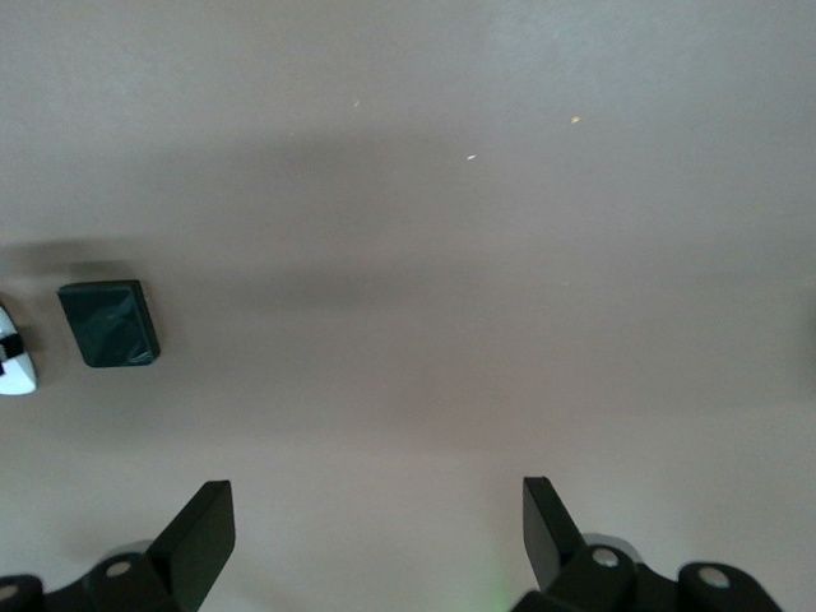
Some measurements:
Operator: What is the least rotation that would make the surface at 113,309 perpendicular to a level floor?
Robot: 85 degrees
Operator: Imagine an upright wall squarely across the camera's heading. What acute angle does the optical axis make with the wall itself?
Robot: 24 degrees
